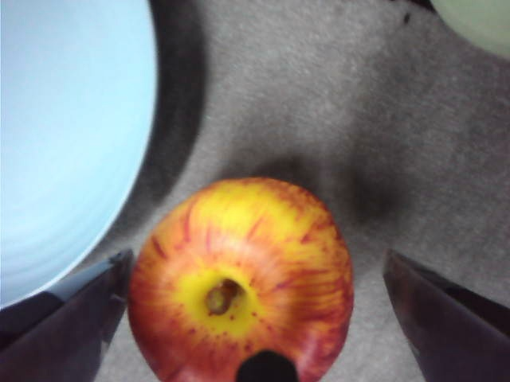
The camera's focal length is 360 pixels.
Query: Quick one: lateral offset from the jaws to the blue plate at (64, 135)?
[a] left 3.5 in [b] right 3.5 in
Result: [a] left 3.5 in
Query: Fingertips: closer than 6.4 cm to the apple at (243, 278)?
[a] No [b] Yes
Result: [b] Yes
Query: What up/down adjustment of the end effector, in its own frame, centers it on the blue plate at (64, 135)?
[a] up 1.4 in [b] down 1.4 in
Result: [a] up 1.4 in
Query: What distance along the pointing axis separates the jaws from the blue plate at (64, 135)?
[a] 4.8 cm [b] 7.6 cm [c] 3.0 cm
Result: [a] 4.8 cm
